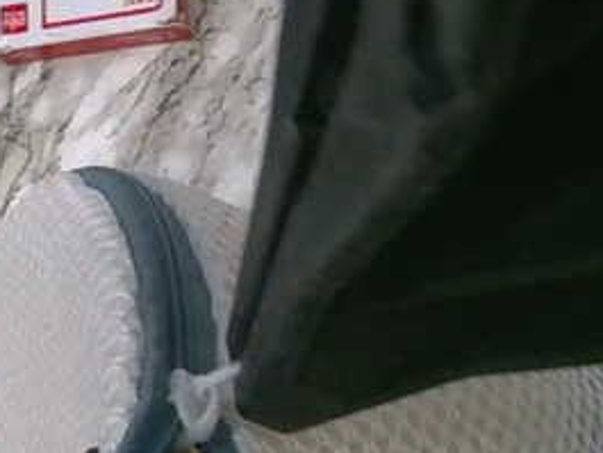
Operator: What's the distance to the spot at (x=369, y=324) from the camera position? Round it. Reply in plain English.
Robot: From the look of it, the spot at (x=369, y=324) is 11cm from the camera.
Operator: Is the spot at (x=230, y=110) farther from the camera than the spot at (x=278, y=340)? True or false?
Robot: true
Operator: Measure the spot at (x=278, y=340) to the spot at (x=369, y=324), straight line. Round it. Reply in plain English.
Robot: Taking depth into account, the spot at (x=278, y=340) and the spot at (x=369, y=324) are 1cm apart.
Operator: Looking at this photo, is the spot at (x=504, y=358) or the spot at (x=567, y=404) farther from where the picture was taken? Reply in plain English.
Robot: Measured from the camera, the farther of the spot at (x=504, y=358) and the spot at (x=567, y=404) is the spot at (x=567, y=404).
